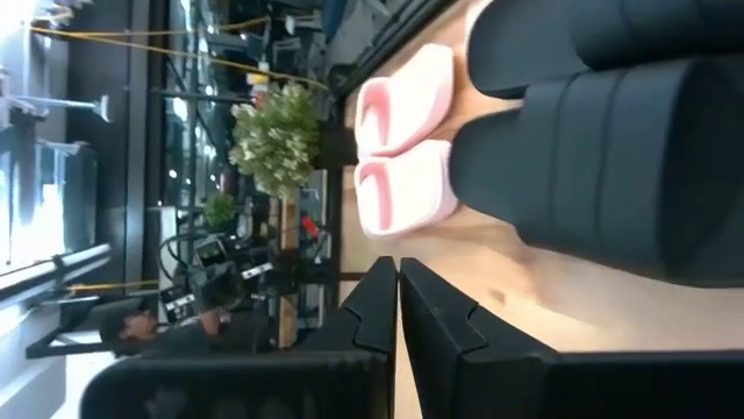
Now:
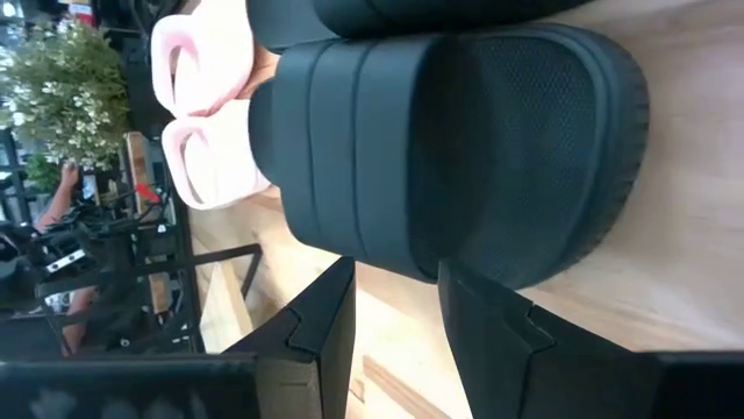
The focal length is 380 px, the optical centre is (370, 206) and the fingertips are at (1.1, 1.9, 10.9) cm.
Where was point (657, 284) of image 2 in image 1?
out of view
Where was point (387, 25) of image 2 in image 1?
[645, 52]
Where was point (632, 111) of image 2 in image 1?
out of view
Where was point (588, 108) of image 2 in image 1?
out of view
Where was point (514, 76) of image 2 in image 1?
out of view
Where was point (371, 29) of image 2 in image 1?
[626, 58]
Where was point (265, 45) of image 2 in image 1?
[480, 89]
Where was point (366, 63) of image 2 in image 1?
[621, 87]
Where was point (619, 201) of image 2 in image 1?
out of view
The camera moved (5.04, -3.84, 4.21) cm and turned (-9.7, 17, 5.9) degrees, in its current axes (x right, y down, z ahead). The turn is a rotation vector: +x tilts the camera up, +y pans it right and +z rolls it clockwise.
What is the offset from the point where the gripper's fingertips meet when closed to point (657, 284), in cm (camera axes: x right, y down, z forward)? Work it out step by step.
In image 1: out of view, so can't triangulate
Depth ≈ 11.2 cm
Right of the camera = (x - centre x) * depth / focal length = (657 - 370) * 11.2 / 380 = 8.5 cm
Down from the camera = (y - centre y) * depth / focal length = (284 - 206) * 11.2 / 380 = 2.3 cm
From the fingertips = (right, down, depth) - fingertips = (8.5, 2.3, 11.2) - (1.1, 1.9, 10.9) = (7.4, 0.4, 0.3) cm
Between the fingers? no
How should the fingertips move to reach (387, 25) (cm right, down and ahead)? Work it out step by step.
In image 1: (645, 52)
Lens distortion: small
Without the rotation = (645, 52) rotated by (9.7, -17, -5.9) degrees = (497, -20)
Parallax in x = 497 - 387 = 110 px
Pixels from centre = 497 - 370 = 127 px
Depth = (focal length * move right - pixels from centre * move ahead) / parallax = (380 * 5.04 - 127 * 4.21) / 110 = (1915.2 - 534.67) / 110 = 1380.53 / 110 = 12.6 cm
Right of the camera = (x - centre x) * depth / focal length = (387 - 370) * 12.6 / 380 = 0.6 cm
Down from the camera = (y - centre y) * depth / focal length = (25 - 206) * 12.6 / 380 = -6.0 cm
From the fingertips = (right, down, depth) - fingertips = (0.6, -6.0, 12.6) - (1.1, 1.9, 10.9) = (-0.5, -7.9, 1.7) cm
Between the fingers? no
